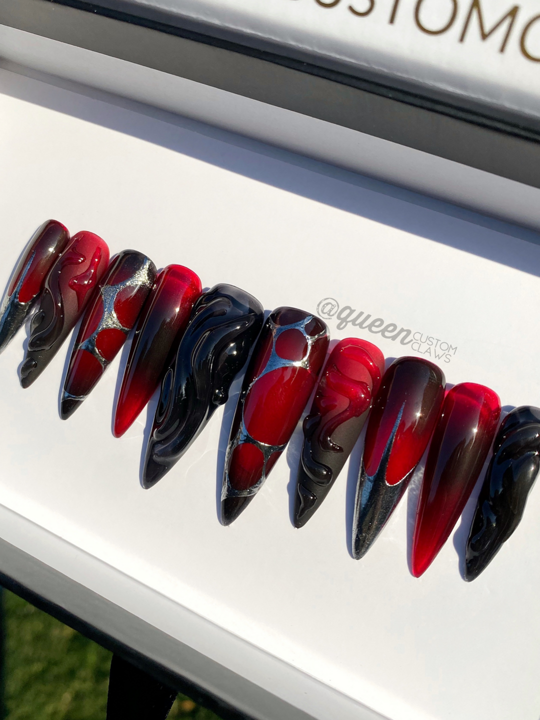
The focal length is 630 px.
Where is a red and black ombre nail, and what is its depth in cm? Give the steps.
Pixel: (271, 402)
Endpoints: (225, 523), (303, 312)
Span in pixels = √((303 - 225)² + (523 - 312)²) = 225 px
Actual span ≈ 3.5 cm
Distance = focal length × actual span / span in pixels = 630 × 3.5 / 225 = 9.8 cm
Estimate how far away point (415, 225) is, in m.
0.106
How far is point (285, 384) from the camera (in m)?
0.097
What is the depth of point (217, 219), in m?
0.112
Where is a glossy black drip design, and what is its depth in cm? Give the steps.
Pixel: (201, 374)
Endpoints: (145, 486), (242, 290)
Span in pixels = √((242 - 145)² + (486 - 290)²) = 219 px
Actual span ≈ 3.5 cm
Distance = focal length × actual span / span in pixels = 630 × 3.5 / 219 = 10.1 cm
